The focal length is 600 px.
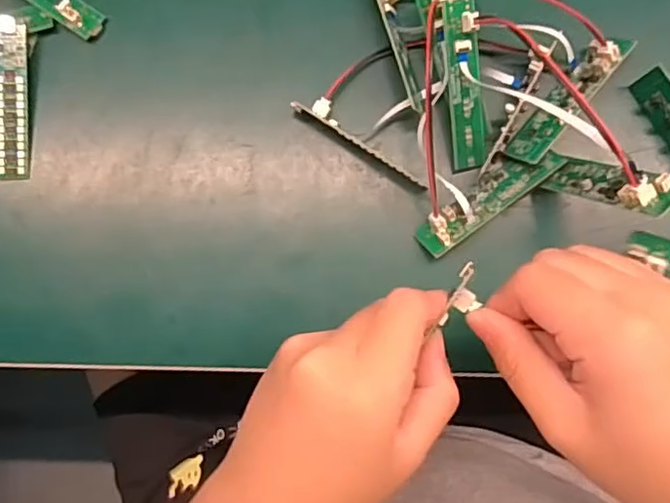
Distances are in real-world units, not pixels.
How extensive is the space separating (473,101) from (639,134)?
0.312ft

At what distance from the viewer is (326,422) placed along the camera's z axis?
0.653ft

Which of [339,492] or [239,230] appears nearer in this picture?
[339,492]

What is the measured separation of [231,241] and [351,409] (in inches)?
6.17

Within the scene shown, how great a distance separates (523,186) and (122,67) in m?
0.230

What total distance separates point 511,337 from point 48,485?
105.2 centimetres

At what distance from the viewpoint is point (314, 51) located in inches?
13.24

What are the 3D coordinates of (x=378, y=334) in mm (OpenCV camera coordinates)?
(15, 29, 211)

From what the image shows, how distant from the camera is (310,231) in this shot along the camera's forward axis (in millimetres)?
330

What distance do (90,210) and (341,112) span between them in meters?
0.150

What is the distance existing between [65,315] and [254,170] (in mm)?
134

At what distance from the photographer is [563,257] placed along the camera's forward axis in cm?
22.6

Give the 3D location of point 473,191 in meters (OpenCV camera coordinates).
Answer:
(0.073, -0.032, 0.325)

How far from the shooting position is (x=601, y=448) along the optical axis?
199mm

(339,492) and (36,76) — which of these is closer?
(339,492)

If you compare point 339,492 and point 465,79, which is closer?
point 339,492

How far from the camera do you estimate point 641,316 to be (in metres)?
0.192

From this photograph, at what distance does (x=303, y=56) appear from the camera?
33.6cm

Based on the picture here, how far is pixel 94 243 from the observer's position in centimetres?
33.0

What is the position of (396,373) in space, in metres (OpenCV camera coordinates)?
(0.021, 0.042, 0.205)

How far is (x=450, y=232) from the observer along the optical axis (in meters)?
0.318
